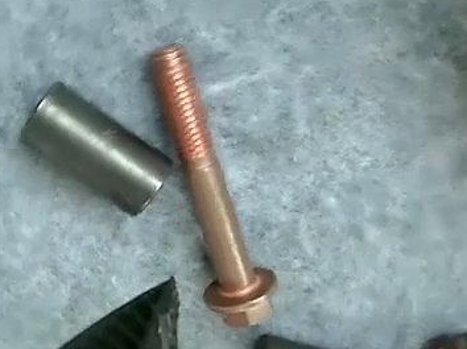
- Give me the longest visible dimension of the loose sleeve @ x=93, y=148. In centimeters, please. Say it as you would aloud.
- Three centimetres.
- Distance of the loose sleeve @ x=93, y=148 from the lens? In centimeters, please. Say it as you would aloud.
- Fourteen centimetres.
- Can you tell whether the loose sleeve @ x=93, y=148 is broader than 0.69 centimetres? (yes/no)
- Yes.
